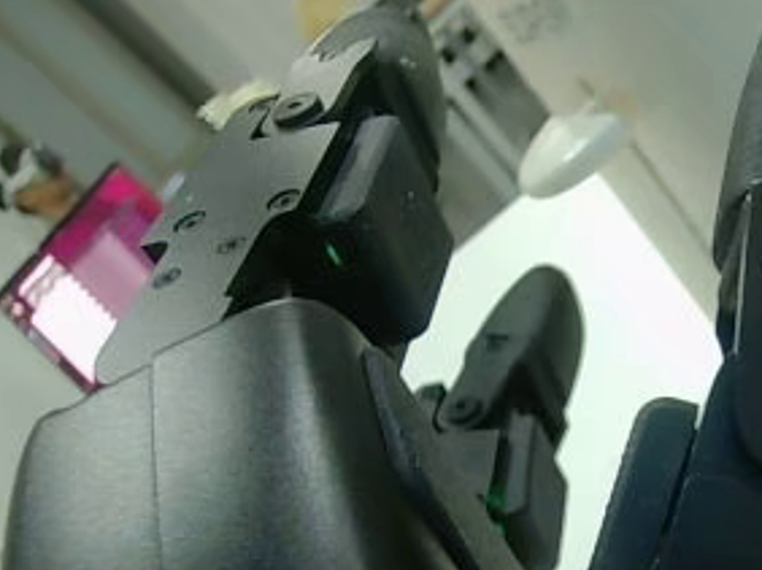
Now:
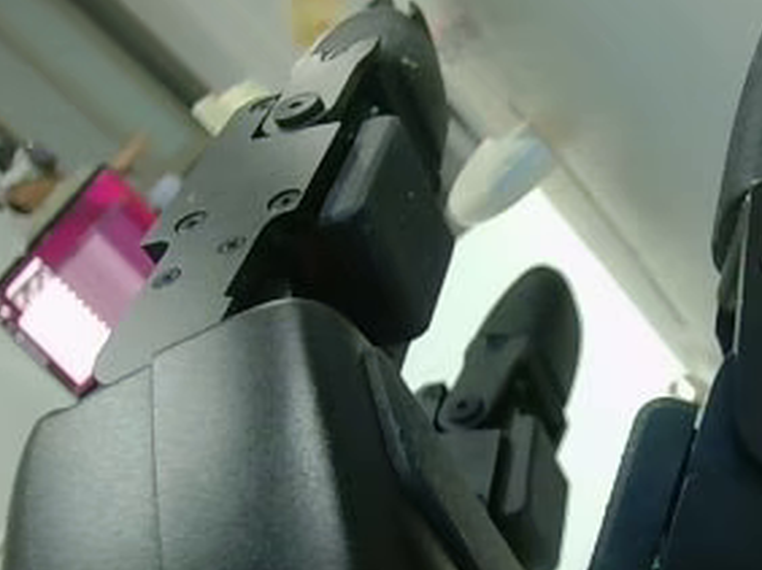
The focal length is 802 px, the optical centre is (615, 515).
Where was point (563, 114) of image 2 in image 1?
[637, 89]
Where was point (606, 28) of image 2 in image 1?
[679, 4]
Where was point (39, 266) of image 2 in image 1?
[51, 263]
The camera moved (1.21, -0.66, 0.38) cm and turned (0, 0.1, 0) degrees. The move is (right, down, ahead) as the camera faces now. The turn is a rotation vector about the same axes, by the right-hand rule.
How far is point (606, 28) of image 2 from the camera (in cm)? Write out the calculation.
Match in image 1: (679, 4)
Lens distortion: small
Without the rotation = (679, 4) rotated by (0, -0.1, 0) degrees = (678, 4)
Parallax in x = 678 - 606 = 72 px
Pixels from centre = 678 - 615 = 63 px
Depth = (focal length * move right - pixels from centre * move ahead) / parallax = (802 * 1.21 - 63 * 0.38) / 72 = (970.42 - 23.94) / 72 = 946.48 / 72 = 13.1 cm
